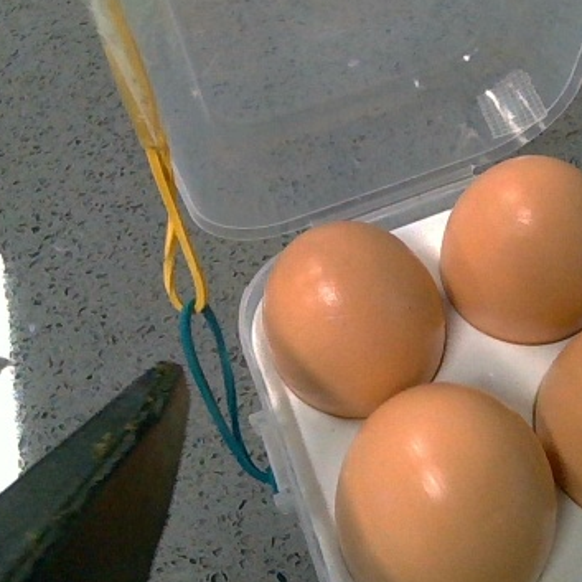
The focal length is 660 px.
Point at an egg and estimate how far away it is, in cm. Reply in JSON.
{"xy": [445, 500], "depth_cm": 10.9}
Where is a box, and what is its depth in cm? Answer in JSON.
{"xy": [488, 358], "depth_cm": 15.2}
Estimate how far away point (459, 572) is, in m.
0.108
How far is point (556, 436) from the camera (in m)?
0.130
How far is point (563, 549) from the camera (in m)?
0.125
